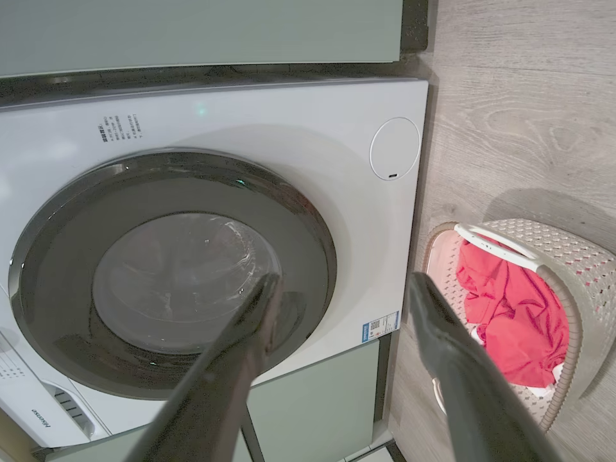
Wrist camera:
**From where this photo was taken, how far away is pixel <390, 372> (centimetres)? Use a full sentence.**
The camera is separated from pixel <390, 372> by 100.6 centimetres.

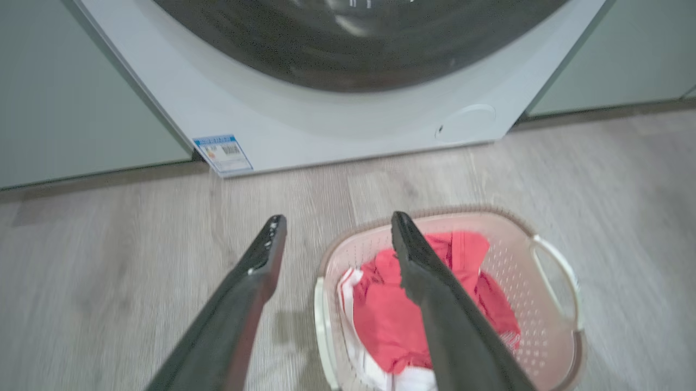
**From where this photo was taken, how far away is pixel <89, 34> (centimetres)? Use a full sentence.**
The camera is separated from pixel <89, 34> by 27.4 centimetres.

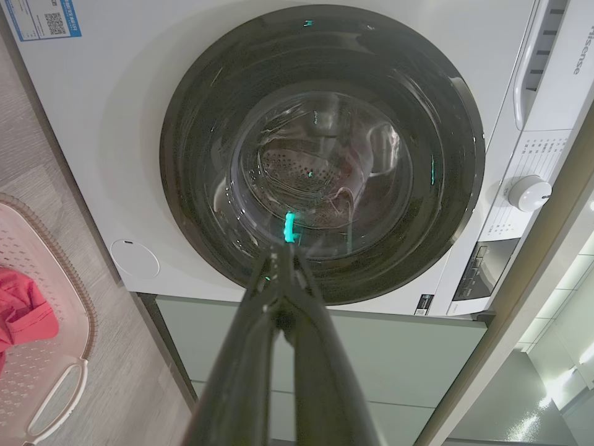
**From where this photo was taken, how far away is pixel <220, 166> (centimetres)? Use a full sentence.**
The camera is separated from pixel <220, 166> by 48.2 centimetres.

